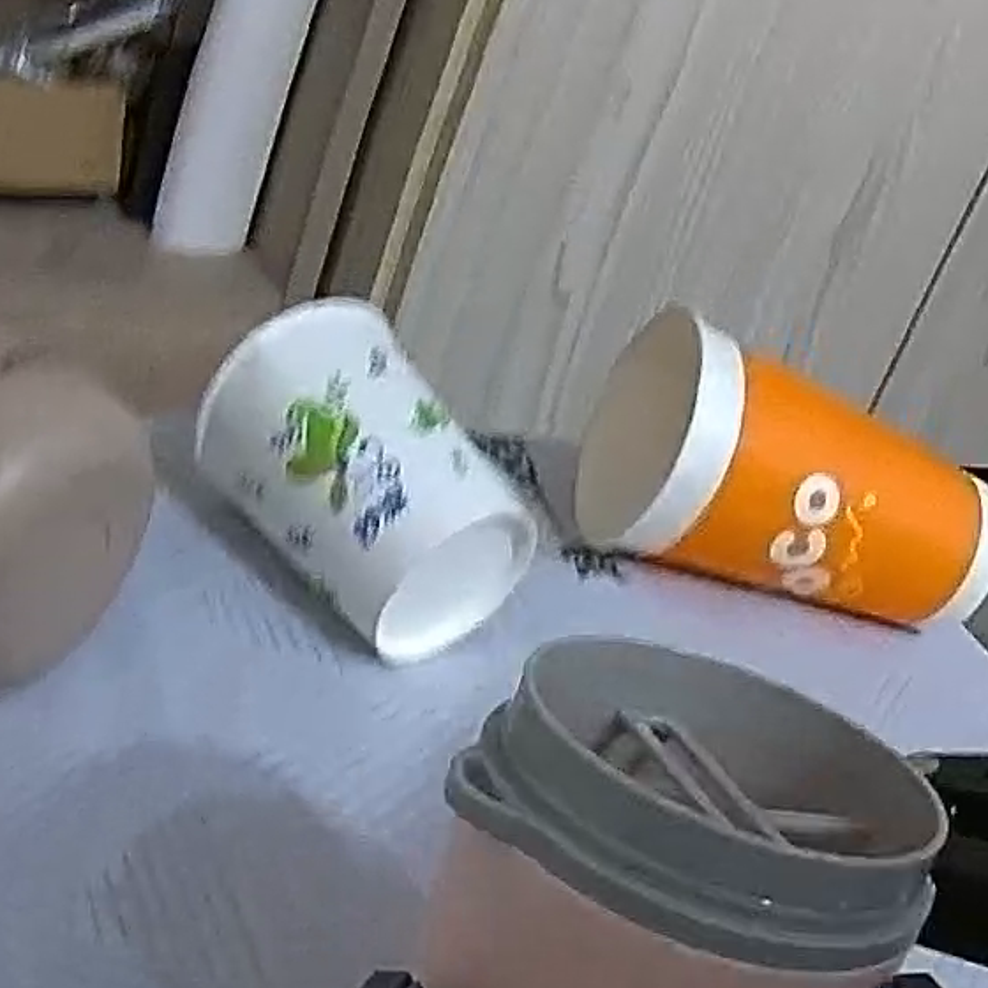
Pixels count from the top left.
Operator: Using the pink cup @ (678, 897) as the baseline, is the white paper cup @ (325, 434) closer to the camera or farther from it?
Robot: farther
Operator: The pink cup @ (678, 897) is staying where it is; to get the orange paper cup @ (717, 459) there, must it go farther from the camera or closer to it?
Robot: closer
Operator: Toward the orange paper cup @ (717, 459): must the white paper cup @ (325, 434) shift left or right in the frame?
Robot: right
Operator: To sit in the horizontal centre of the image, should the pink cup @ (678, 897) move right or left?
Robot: left
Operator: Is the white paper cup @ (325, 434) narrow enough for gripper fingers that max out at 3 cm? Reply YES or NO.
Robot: NO
